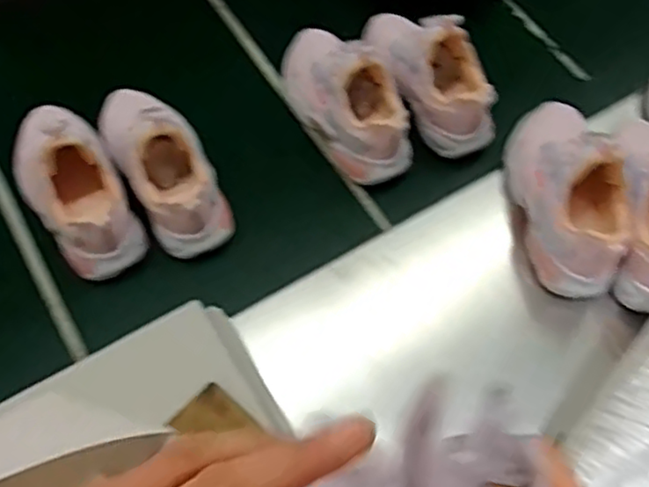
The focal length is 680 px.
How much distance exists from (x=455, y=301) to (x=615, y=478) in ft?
0.64

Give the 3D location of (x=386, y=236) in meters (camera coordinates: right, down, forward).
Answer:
(0.059, -0.007, 0.649)

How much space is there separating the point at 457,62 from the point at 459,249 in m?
0.21

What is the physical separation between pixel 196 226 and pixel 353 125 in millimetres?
183

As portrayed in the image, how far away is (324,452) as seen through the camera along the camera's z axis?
0.680 ft

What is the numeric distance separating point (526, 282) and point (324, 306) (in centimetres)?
18.9

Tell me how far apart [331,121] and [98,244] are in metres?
0.26

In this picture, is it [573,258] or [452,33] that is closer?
[573,258]

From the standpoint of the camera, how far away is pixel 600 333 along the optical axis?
617mm

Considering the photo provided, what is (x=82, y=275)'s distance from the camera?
2.091 feet

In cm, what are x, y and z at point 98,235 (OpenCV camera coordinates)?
(-19.4, -0.7, 58.7)

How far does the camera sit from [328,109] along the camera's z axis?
27.22 inches

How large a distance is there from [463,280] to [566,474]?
365 mm

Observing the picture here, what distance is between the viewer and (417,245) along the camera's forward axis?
25.43 inches

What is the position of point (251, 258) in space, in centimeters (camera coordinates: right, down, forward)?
(-7.2, 1.5, 67.4)

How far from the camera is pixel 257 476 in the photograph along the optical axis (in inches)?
7.97

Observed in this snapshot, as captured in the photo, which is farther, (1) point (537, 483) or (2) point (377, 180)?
(2) point (377, 180)

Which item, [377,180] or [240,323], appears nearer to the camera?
[240,323]

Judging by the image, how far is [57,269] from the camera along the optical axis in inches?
25.74

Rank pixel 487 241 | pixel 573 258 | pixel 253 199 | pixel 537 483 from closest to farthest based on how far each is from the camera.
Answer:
pixel 537 483, pixel 573 258, pixel 487 241, pixel 253 199

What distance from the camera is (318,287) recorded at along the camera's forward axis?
0.62 meters

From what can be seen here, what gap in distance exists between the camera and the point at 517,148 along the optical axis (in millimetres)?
683

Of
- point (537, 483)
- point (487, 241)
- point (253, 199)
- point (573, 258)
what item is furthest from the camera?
point (253, 199)
